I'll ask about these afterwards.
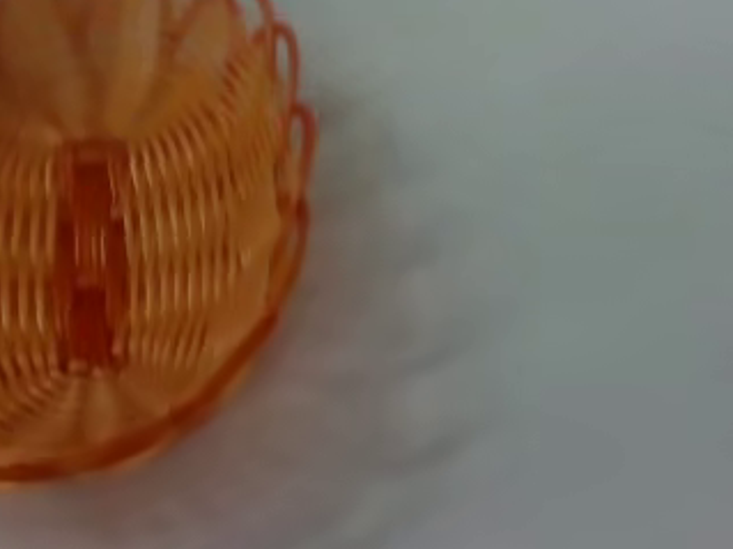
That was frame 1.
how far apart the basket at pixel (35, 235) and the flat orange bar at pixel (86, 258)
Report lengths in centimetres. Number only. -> 1.5
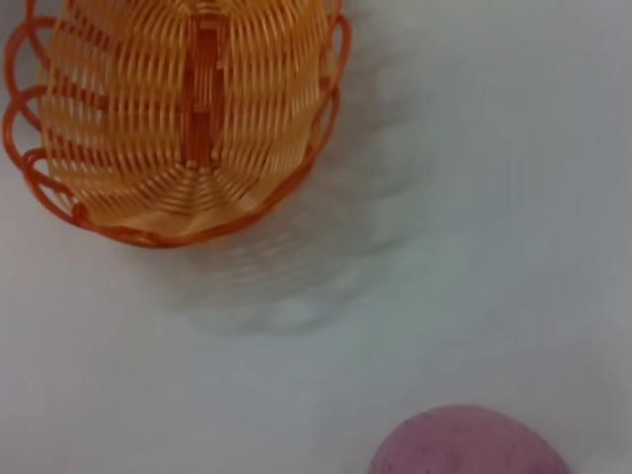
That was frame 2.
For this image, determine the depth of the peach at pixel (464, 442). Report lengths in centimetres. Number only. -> 17.4
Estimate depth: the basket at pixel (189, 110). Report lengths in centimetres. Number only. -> 25.7
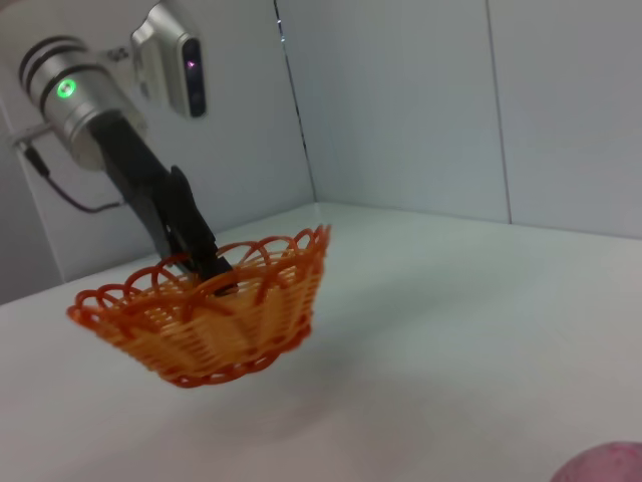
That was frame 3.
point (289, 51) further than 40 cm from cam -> Yes.
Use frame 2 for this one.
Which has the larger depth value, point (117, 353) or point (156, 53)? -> point (156, 53)
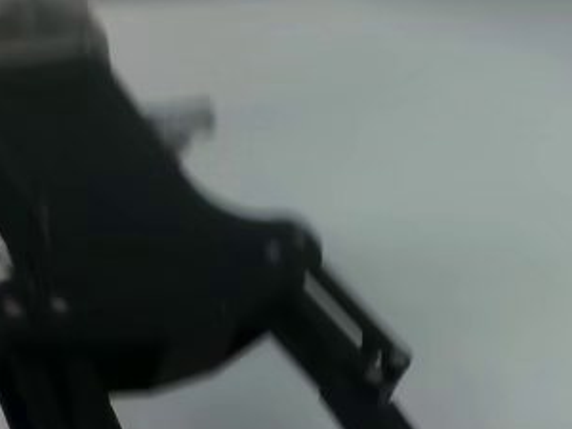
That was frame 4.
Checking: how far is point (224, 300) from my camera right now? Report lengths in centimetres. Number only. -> 26.4
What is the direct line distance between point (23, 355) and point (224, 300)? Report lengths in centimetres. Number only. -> 4.4
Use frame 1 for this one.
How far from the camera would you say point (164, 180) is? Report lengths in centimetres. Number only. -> 37.0
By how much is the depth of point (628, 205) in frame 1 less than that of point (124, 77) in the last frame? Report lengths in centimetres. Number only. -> 26.7
